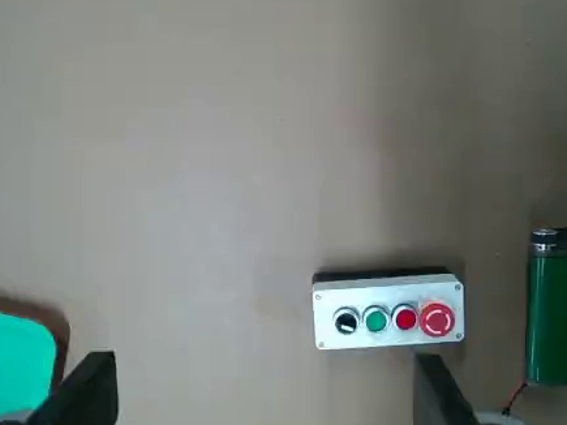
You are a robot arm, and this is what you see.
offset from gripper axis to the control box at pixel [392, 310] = Right by 4 in, down by 5 in.
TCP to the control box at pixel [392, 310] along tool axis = 16 in.
